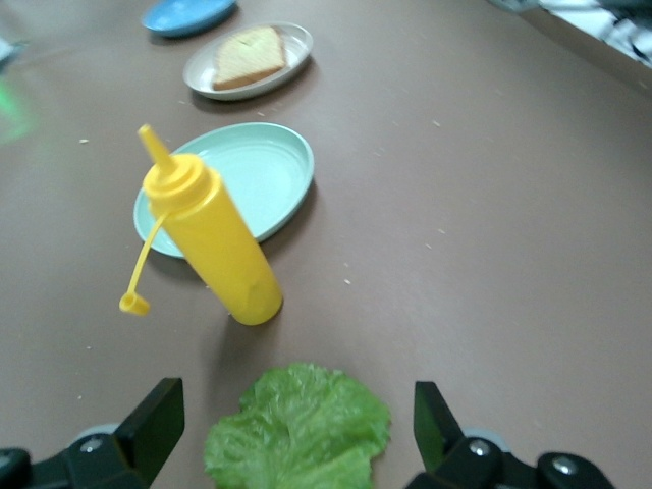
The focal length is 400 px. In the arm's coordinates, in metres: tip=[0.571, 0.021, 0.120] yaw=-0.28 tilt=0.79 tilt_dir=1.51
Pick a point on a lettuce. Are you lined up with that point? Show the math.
Lettuce: pixel (309, 428)
Going straight down, the gripper lands at: (348, 441)
Offset right in the image ≈ -0.026 m
Offset up in the image ≈ 0.009 m
Image right, in the arm's axes = (cos(yaw), sin(yaw)) = (cos(-0.28), sin(-0.28)) = (0.961, -0.276)
Image up, in the arm's axes = (-sin(yaw), cos(yaw)) = (0.276, 0.961)
Move = offset right × image right + offset up × image up = -0.026 × (0.961, -0.276) + 0.009 × (0.276, 0.961) = (-0.023, 0.016) m
Target = tip + move = (0.571, 0.021) + (-0.023, 0.016) = (0.548, 0.037) m
Length of the move = √((-0.023)² + 0.016²) = 0.028 m
Lined up (within 0.02 m)? 0.028 ≥ 0.02, so no
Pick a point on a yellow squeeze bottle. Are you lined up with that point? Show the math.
Yellow squeeze bottle: pixel (191, 203)
Going straight down, the gripper lands at: (348, 441)
Offset right in the image ≈ -0.064 m
Offset up in the image ≈ 0.106 m
Image right, in the arm's axes = (cos(yaw), sin(yaw)) = (cos(-0.28), sin(-0.28)) = (0.961, -0.276)
Image up, in the arm's axes = (-sin(yaw), cos(yaw)) = (0.276, 0.961)
Move = offset right × image right + offset up × image up = -0.064 × (0.961, -0.276) + 0.106 × (0.276, 0.961) = (-0.032, 0.120) m
Target = tip + move = (0.571, 0.021) + (-0.032, 0.120) = (0.539, 0.141) m
Length of the move = √((-0.032)² + 0.120²) = 0.124 m
Lined up (within 0.02 m)? 0.124 ≥ 0.02, so no
